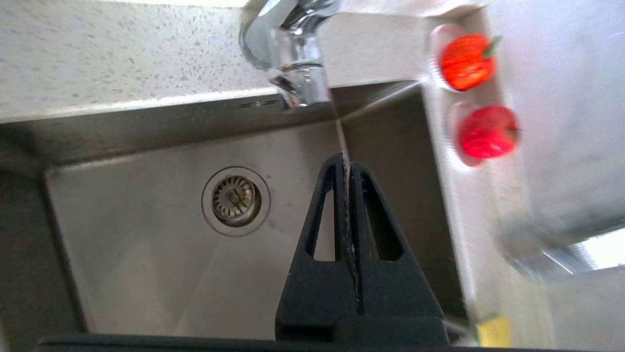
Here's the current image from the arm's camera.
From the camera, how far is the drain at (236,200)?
It's about 53.6 cm away.

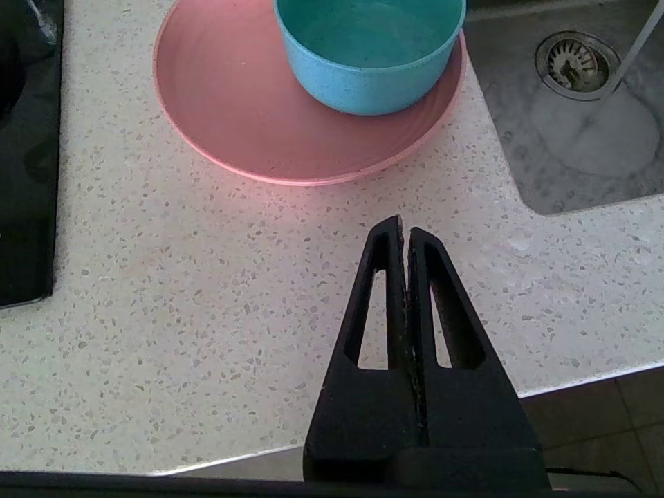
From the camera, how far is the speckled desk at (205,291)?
It's about 27.3 cm away.

